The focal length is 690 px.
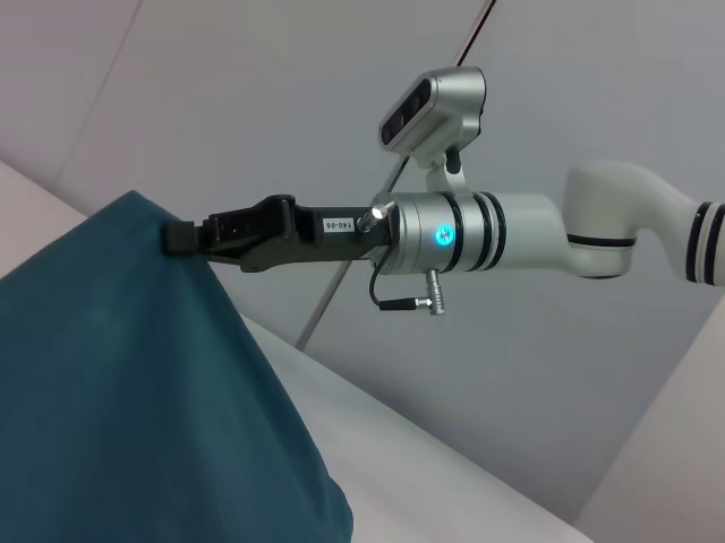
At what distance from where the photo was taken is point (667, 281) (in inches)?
28.55

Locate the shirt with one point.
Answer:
[112,384]

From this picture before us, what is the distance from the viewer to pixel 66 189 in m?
0.89

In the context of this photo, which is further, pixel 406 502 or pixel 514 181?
pixel 514 181

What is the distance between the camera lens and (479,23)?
747 mm

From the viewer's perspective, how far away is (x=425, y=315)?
79.3 cm

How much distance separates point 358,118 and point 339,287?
0.20 meters

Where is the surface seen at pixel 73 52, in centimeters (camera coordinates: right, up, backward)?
(-35.2, 28.1, -87.2)

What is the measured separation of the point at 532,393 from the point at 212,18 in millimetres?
573

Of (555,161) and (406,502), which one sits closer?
(406,502)

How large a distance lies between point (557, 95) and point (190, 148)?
43.1 centimetres

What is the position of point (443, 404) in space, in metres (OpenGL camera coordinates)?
(0.102, -0.149, -0.799)

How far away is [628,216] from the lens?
0.48 meters

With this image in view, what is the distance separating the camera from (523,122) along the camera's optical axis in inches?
29.31

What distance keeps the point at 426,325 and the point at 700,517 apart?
1.164 feet

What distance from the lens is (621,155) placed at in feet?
2.37

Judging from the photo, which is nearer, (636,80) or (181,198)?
(636,80)

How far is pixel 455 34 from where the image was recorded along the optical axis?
0.76m
